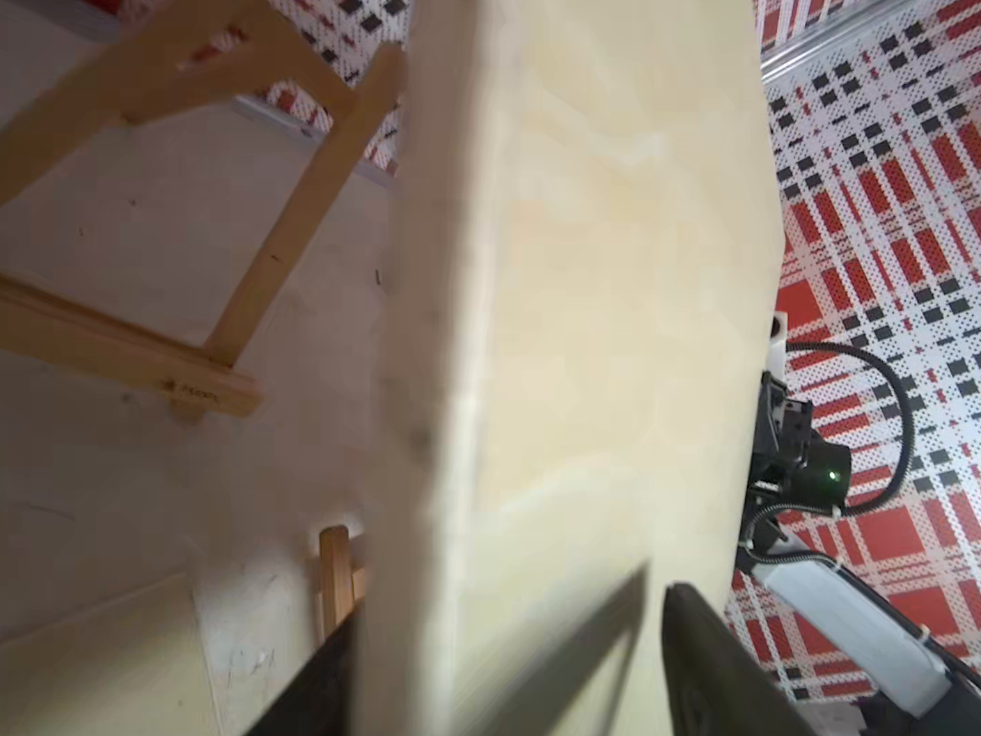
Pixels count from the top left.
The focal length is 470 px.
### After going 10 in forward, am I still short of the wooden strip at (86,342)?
No

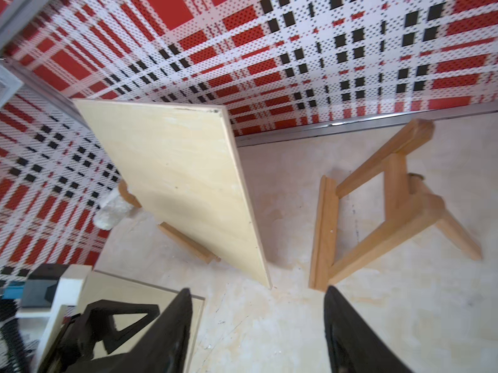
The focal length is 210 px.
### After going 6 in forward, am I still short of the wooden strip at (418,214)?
No

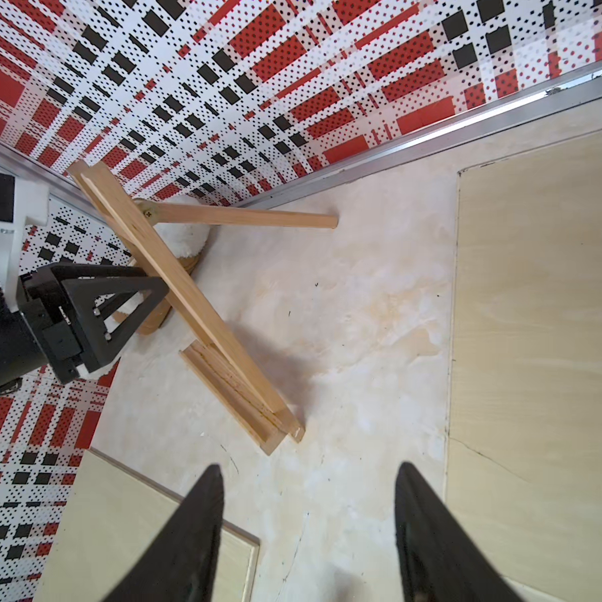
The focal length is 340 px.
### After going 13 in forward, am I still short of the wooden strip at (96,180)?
No

